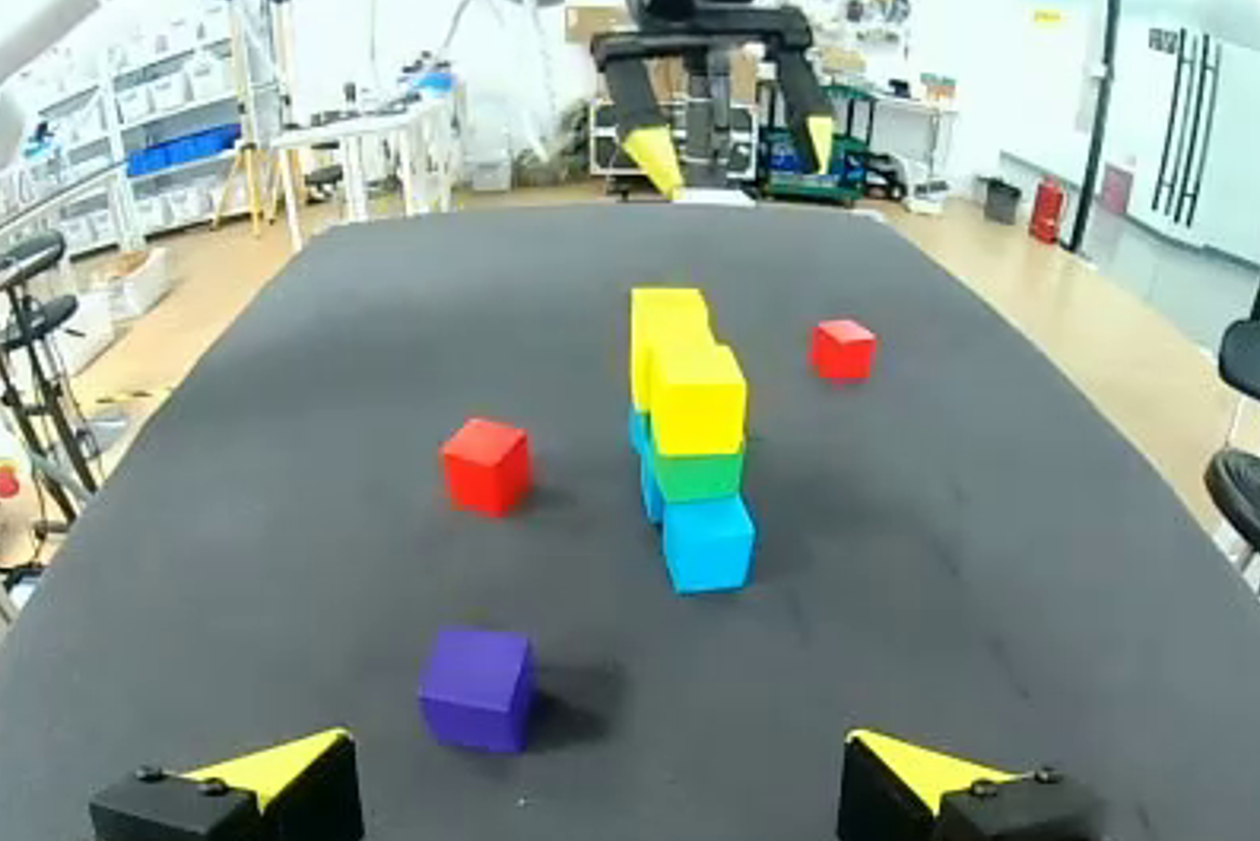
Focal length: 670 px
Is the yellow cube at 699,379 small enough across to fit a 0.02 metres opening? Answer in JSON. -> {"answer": false}
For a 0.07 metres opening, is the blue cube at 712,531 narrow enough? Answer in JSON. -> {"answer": true}
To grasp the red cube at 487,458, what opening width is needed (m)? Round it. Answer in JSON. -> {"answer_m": 0.04}
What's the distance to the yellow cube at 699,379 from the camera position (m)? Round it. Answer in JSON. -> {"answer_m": 0.23}
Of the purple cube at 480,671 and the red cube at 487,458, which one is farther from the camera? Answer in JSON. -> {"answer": "red cube"}
